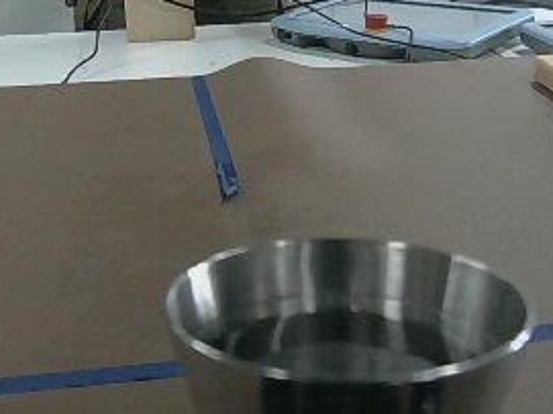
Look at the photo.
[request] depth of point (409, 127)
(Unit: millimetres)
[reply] 584
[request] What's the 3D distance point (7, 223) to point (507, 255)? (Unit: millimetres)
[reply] 234
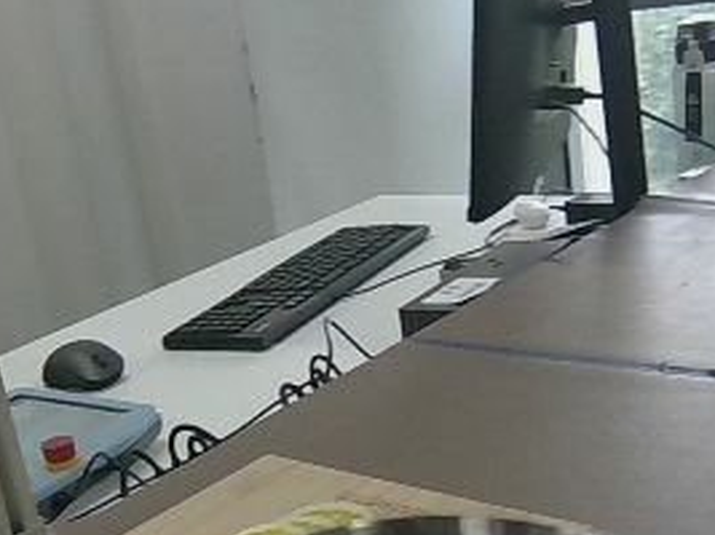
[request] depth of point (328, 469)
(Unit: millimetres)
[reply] 733
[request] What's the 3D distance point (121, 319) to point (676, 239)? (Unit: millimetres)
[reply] 736
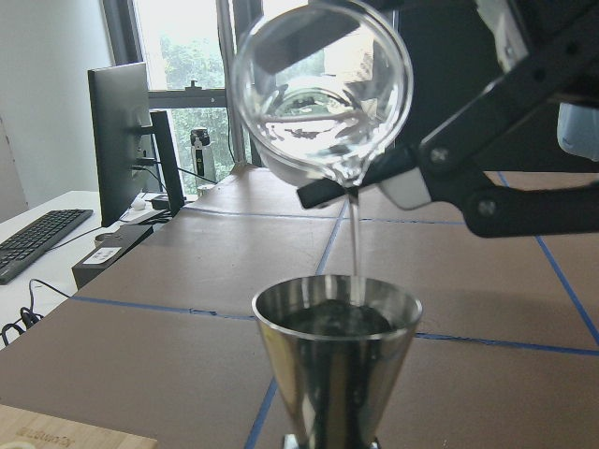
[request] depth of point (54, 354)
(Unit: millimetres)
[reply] 599
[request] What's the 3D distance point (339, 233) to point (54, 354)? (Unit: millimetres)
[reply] 554
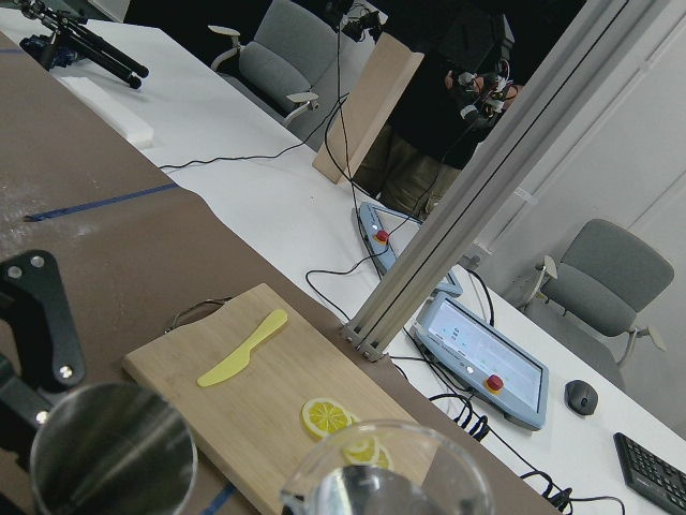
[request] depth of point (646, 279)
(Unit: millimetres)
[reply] 2147
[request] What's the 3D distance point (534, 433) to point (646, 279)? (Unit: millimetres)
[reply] 1543
